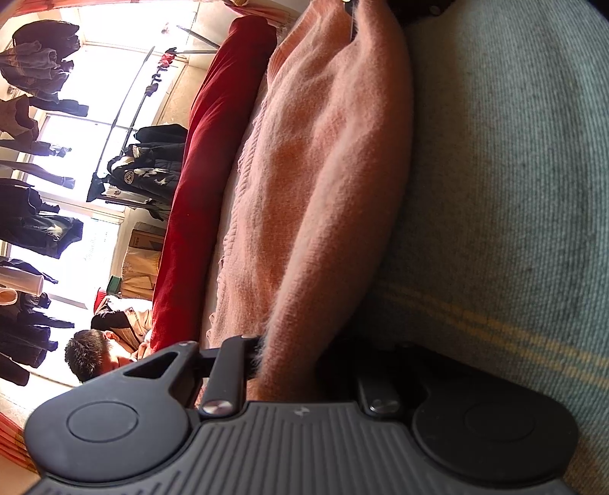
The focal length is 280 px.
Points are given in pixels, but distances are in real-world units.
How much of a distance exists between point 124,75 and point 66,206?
4.260 ft

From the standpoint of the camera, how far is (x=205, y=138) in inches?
21.78

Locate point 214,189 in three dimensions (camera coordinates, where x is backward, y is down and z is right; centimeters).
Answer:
(-55.7, -13.9, -18.0)

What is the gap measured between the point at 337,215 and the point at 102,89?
287.0 cm

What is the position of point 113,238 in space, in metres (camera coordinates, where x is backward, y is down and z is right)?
(-1.913, -0.144, -1.508)

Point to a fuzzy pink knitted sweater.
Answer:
(316, 171)

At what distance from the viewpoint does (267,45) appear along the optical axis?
24.16 inches

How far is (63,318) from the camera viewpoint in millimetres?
1652

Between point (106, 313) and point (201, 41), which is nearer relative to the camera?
point (106, 313)

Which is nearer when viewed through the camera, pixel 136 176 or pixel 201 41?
pixel 136 176

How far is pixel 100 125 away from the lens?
1789 mm

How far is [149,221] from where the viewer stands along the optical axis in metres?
1.747

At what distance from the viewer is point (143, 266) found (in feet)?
4.812

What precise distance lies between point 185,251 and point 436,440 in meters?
0.552

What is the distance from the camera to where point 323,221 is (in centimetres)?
9.3

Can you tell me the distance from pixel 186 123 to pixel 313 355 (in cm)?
253.1

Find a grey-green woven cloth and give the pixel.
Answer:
(514, 171)

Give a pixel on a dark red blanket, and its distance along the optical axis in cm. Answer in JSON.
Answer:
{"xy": [197, 183], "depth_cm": 54.4}

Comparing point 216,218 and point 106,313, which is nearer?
point 216,218

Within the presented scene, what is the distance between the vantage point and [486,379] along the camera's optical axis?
6.2 cm
